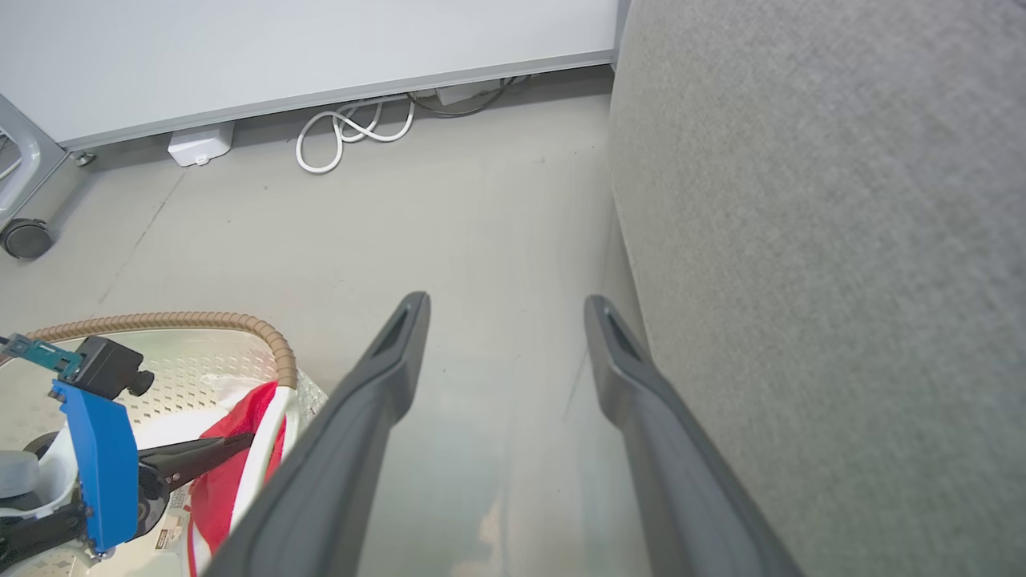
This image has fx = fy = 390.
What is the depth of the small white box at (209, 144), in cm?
61.5
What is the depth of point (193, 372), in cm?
33.5
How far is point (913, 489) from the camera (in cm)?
8.0
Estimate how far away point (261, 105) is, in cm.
59.3
